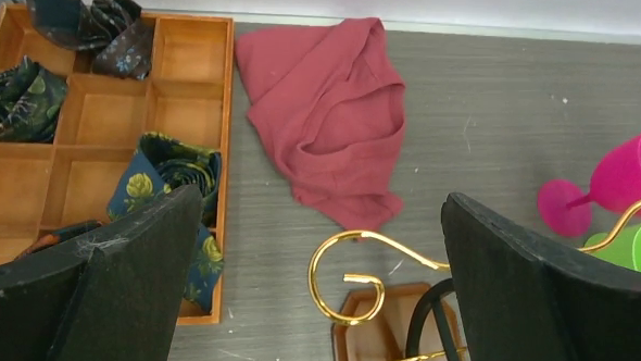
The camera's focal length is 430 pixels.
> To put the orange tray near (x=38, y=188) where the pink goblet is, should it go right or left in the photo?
Right
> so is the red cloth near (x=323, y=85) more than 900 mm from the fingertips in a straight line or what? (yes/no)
No
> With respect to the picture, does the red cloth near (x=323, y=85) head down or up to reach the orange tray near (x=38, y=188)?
Down
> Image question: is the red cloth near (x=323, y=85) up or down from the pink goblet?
Up
